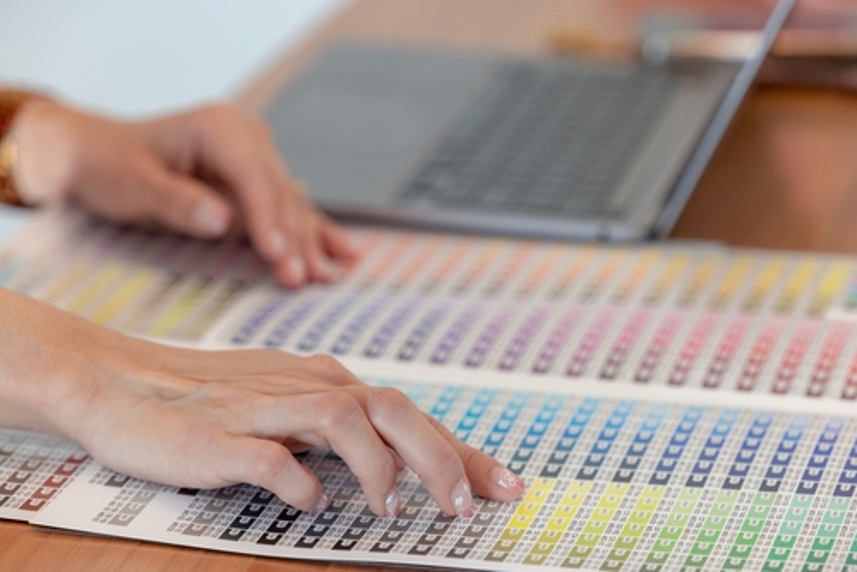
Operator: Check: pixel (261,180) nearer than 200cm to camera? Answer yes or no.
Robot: yes
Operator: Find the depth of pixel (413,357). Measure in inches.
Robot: around 45.9in
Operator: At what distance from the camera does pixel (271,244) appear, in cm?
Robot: around 126.6cm
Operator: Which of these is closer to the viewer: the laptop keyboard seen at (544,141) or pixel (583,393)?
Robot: pixel (583,393)
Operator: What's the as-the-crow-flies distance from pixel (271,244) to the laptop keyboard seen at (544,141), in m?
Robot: around 0.215m
